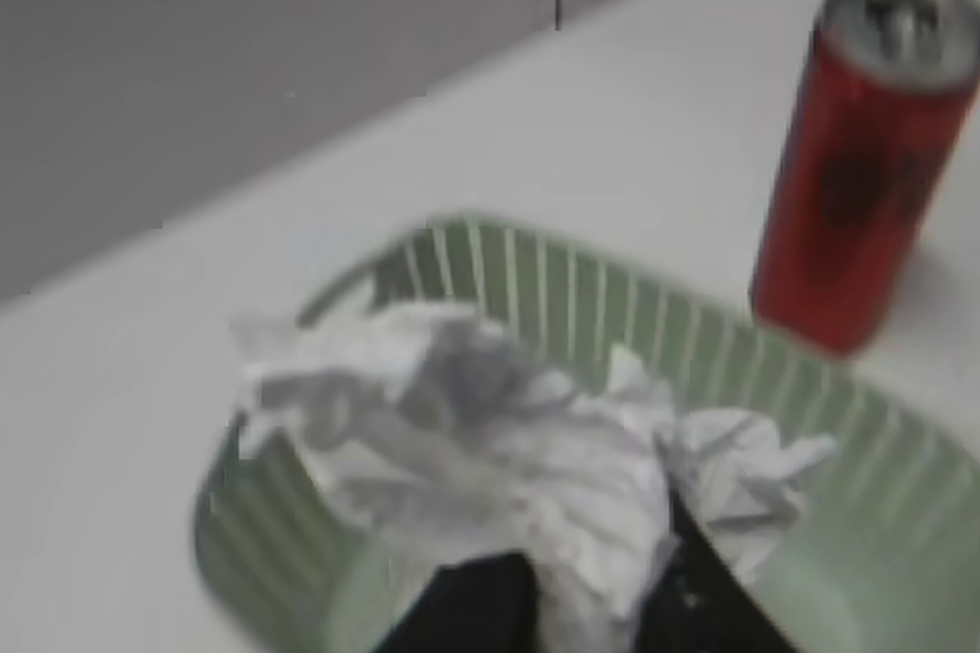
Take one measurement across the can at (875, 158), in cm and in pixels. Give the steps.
True size: about 5.0 cm
Edge pixels: (791, 127), (936, 181)
Size in pixels = sqrt((936 - 791)^2 + (181 - 127)^2) = 155 px
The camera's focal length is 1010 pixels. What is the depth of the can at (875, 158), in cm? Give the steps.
Depth = focal length * true size / size in pixels = 1010 * 5.0 / 155 = 32.6 cm
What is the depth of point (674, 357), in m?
0.35
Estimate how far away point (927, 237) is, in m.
0.46
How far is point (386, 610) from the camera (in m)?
0.34
